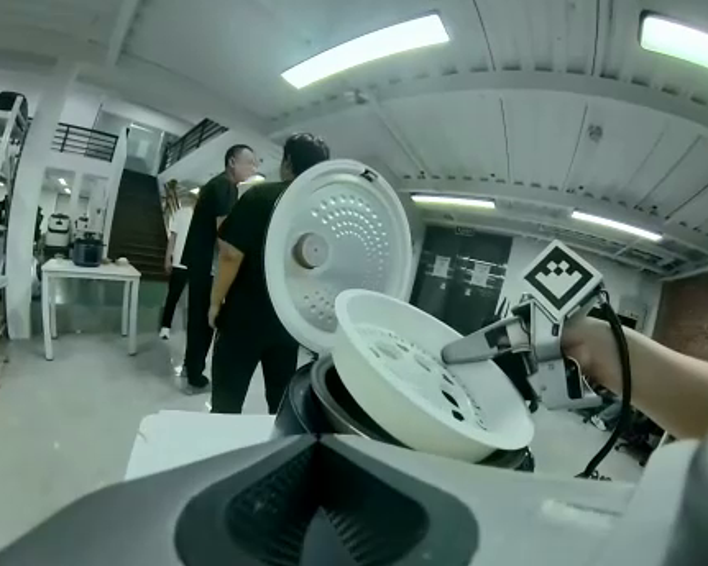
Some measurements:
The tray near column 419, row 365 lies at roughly twenty-six centimetres from the camera.
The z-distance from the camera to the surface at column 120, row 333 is one hundred eighty-six centimetres.
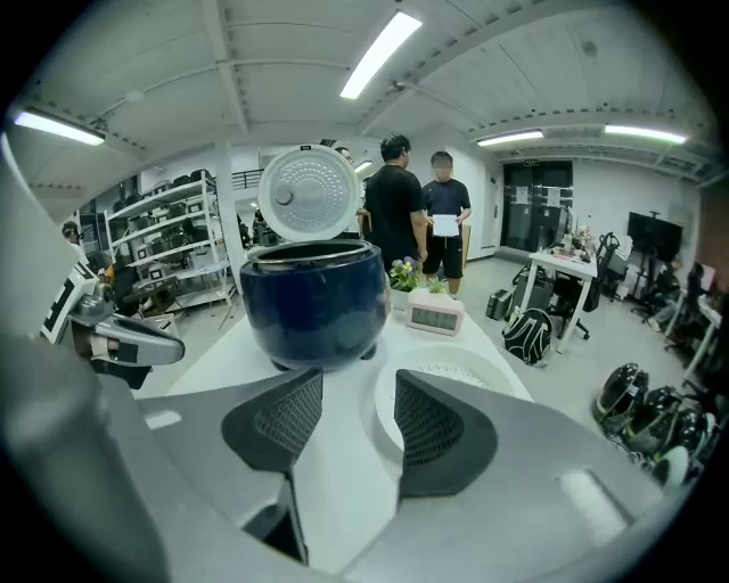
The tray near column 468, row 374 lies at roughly twenty-seven centimetres from the camera.
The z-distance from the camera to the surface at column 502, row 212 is three hundred sixty-two centimetres.
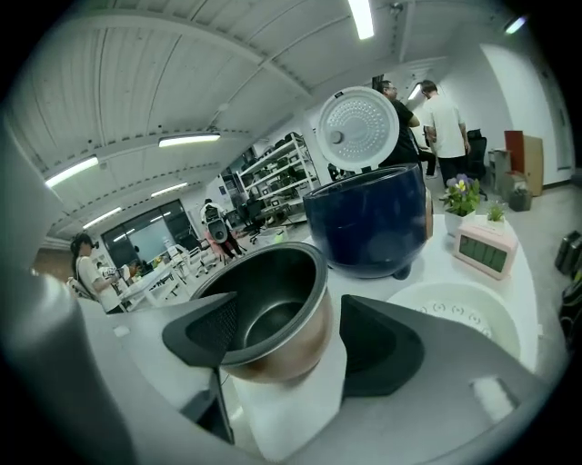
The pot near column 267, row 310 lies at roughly twenty-nine centimetres from the camera.
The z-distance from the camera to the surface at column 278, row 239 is two hundred sixty-two centimetres.
